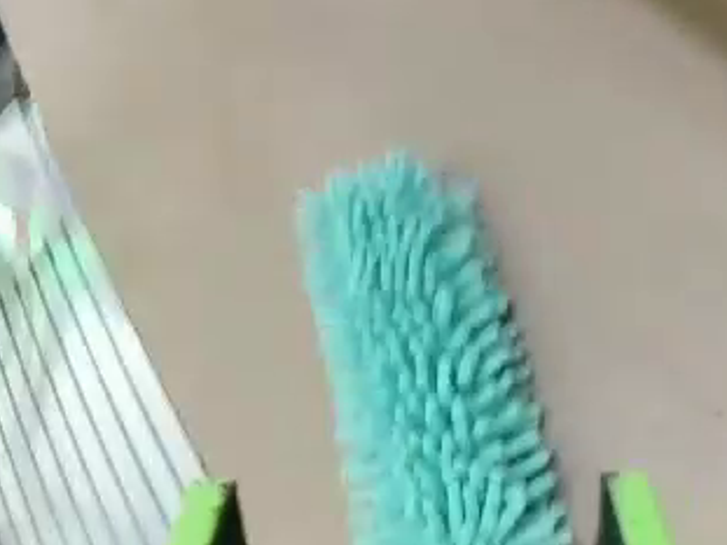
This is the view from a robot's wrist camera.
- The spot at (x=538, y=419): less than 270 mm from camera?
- No.
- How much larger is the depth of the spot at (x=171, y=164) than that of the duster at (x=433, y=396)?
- Looks like 220 mm.
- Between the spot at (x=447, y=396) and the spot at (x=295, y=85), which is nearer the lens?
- That's the spot at (x=447, y=396).
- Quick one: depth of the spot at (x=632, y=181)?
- Roughly 461 mm from the viewpoint.
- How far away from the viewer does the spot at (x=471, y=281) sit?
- 460 mm, roughly.
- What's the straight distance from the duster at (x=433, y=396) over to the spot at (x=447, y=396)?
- Roughly 8 mm in a straight line.
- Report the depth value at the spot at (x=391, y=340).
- About 460 mm from the camera.
